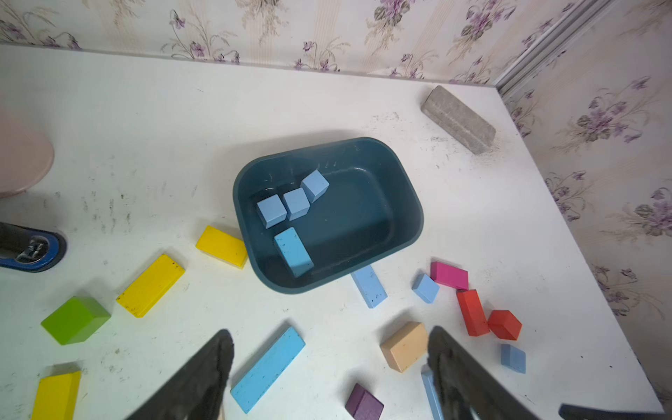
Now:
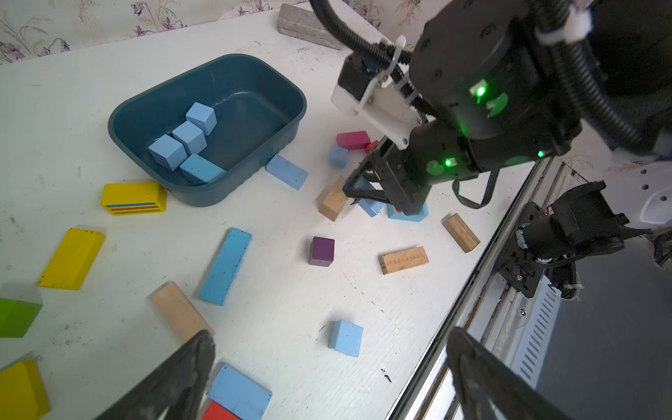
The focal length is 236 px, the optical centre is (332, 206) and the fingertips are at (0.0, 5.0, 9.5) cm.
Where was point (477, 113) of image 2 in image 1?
out of view
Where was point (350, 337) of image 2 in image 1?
out of view
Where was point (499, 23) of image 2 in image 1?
out of view
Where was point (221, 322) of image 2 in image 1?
out of view
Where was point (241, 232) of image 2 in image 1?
[297, 336]
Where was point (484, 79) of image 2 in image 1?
out of view
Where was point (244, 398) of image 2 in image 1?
out of view
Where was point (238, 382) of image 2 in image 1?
out of view
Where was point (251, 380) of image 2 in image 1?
out of view
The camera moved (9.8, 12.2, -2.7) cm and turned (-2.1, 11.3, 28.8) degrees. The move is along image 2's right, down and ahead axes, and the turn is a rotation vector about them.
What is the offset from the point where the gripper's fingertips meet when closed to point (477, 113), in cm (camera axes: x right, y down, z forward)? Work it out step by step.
In image 1: out of view, so can't triangulate
Depth ≈ 12.9 cm
Right of the camera ≈ 8.0 cm
Down from the camera ≈ -4.7 cm
From the fingertips = (right, down, depth) − fingertips = (8.0, -4.7, 12.9) − (0.0, 5.0, 9.5) = (8.0, -9.7, 3.4) cm
Is that point where the fingertips would close? no
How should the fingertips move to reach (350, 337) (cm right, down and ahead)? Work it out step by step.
In image 1: out of view, so can't triangulate
Depth ≈ 27.4 cm
Right of the camera ≈ 2.1 cm
Down from the camera ≈ 14.3 cm
From the fingertips = (right, down, depth) − fingertips = (2.1, 14.3, 27.4) − (0.0, 5.0, 9.5) = (2.1, 9.3, 17.9) cm
Is that point where the fingertips would close? no
